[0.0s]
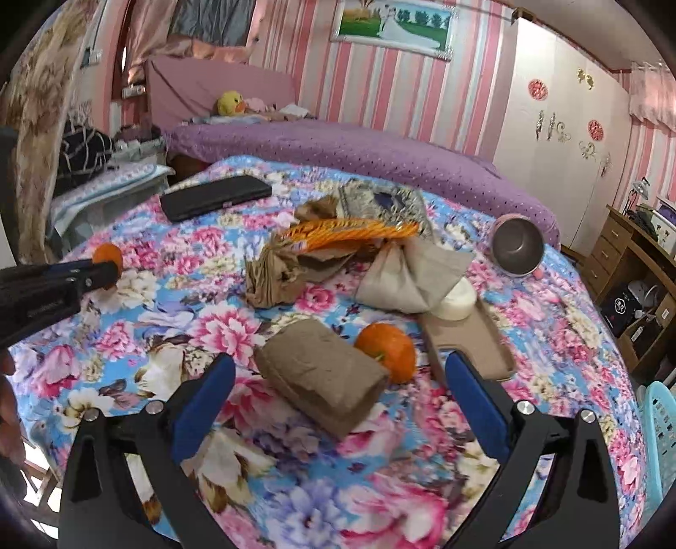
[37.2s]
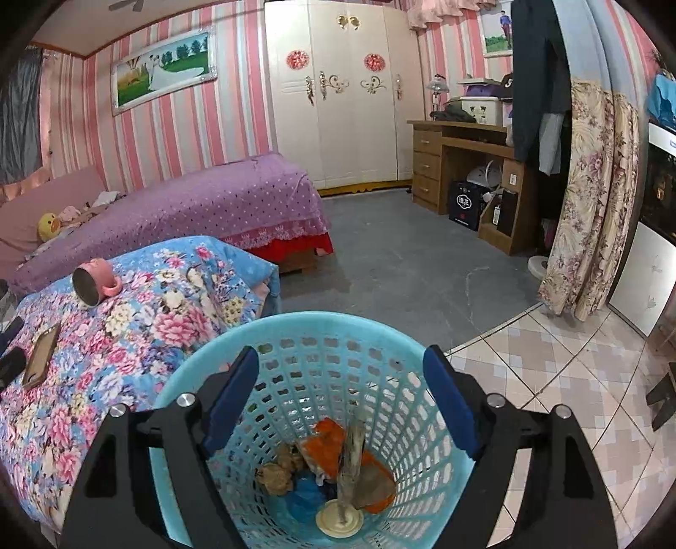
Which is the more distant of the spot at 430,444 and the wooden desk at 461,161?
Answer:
The wooden desk at 461,161
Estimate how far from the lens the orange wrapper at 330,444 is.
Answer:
0.284 metres
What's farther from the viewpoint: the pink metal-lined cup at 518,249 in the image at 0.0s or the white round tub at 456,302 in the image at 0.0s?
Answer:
The pink metal-lined cup
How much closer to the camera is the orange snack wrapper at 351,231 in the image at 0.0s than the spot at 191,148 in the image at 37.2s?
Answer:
2.073 metres
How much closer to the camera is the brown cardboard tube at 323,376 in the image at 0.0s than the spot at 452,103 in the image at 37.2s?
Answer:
1.508 metres
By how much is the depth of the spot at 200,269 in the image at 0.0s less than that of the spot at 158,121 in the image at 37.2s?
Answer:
1.756 metres
